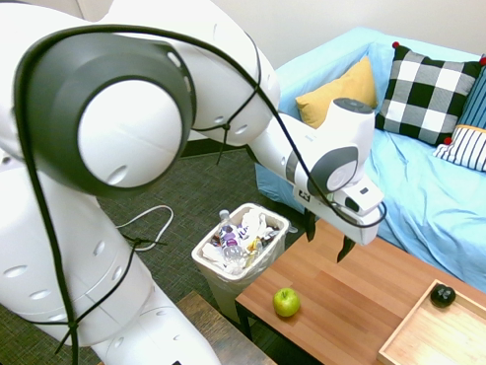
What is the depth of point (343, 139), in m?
0.640
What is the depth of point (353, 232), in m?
0.777
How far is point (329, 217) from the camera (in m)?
0.811
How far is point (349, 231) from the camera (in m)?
0.784
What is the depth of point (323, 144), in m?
0.628
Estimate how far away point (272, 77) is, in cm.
43.3
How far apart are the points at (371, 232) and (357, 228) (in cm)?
3.0
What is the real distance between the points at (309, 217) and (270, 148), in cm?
25.2
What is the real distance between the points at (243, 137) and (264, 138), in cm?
21.0
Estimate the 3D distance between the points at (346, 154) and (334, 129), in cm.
4.4
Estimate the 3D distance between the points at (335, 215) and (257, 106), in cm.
40.5
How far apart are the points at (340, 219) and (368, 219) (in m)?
0.065
